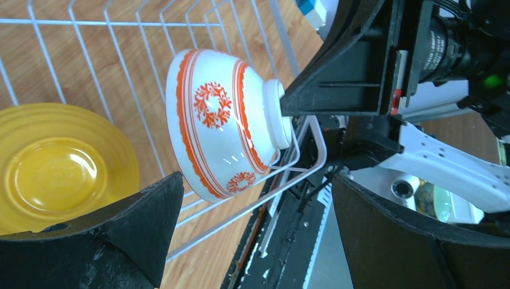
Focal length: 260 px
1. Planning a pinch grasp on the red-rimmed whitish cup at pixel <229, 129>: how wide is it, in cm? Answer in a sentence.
The real-world width of the red-rimmed whitish cup at pixel <229, 129> is close to 6.7 cm.
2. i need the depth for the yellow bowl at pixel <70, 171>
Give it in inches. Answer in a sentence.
From the viewpoint of this photo, the yellow bowl at pixel <70, 171> is 7.0 in away.
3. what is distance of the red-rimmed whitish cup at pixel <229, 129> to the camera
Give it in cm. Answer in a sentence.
The z-distance from the camera to the red-rimmed whitish cup at pixel <229, 129> is 14.9 cm.
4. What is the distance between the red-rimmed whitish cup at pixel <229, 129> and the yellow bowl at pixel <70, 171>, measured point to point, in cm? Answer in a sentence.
The distance of the red-rimmed whitish cup at pixel <229, 129> from the yellow bowl at pixel <70, 171> is about 12.1 cm.
